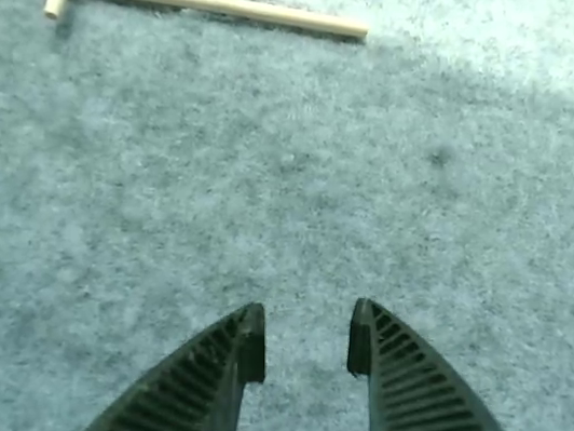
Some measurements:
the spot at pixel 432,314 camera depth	16.4cm
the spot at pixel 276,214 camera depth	16.5cm
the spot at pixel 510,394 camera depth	16.1cm
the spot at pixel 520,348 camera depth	16.6cm
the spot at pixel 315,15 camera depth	18.6cm
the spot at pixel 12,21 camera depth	16.8cm
